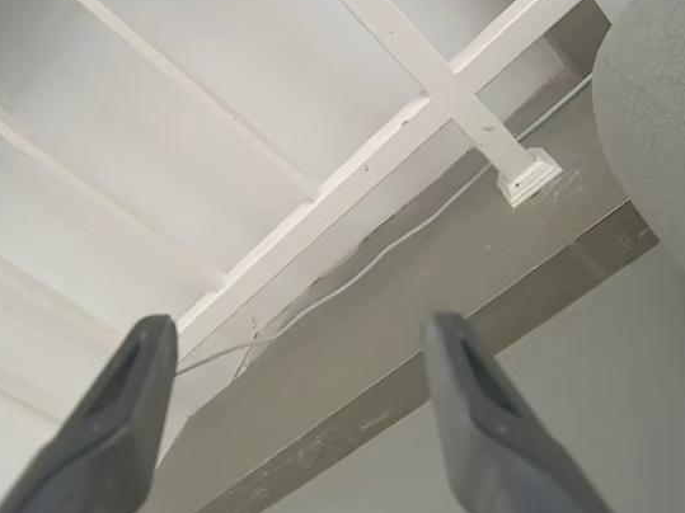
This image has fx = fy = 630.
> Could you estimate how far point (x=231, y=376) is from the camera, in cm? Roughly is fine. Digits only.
115
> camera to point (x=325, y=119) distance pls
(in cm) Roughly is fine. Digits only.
103
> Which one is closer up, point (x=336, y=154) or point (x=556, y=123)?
point (x=556, y=123)
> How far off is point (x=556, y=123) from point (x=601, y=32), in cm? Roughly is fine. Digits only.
16
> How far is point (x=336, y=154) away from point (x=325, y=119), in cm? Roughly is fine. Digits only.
6
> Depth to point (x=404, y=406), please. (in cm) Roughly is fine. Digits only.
82
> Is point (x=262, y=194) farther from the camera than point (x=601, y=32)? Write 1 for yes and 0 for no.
1
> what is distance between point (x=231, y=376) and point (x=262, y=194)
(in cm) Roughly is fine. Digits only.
35
